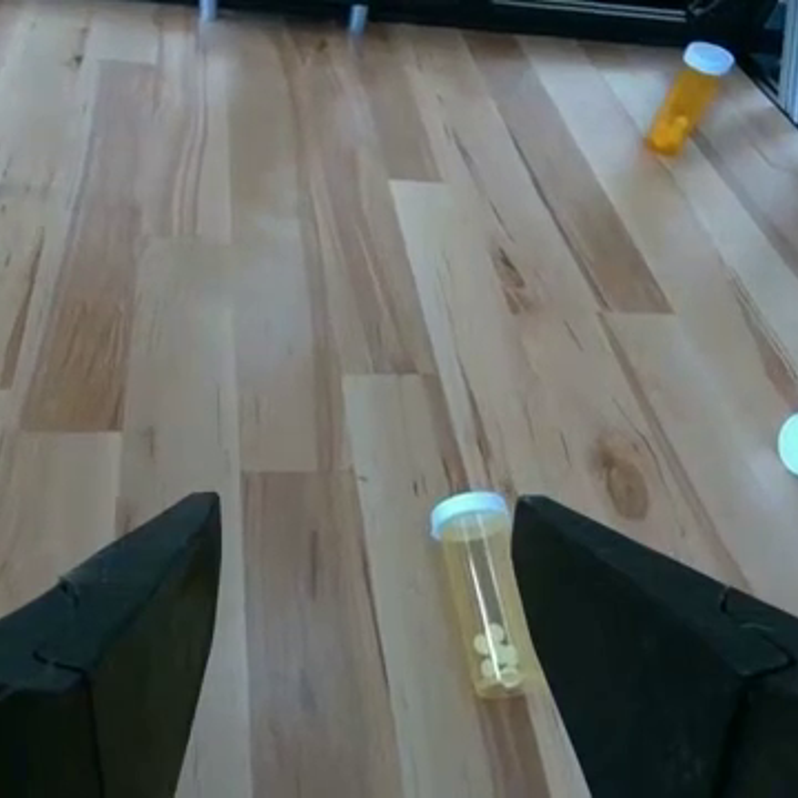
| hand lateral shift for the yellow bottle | 5 centimetres right |
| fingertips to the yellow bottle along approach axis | 12 centimetres |
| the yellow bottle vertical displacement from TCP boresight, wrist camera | 9 centimetres down |
